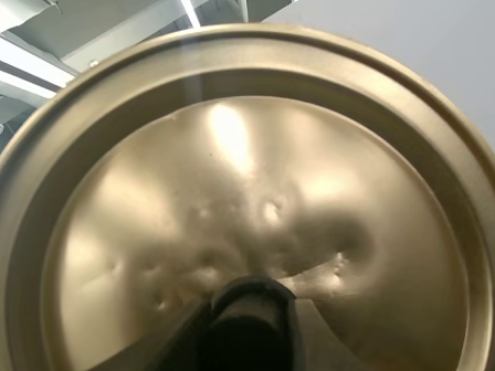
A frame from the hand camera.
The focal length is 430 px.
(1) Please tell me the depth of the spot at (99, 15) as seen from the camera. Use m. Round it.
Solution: 1.86 m
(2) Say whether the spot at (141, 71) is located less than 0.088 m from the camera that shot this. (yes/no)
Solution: no
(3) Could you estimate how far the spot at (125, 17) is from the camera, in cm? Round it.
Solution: 194 cm
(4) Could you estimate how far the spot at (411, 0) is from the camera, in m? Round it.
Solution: 0.35 m
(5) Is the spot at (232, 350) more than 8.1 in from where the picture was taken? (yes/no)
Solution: no
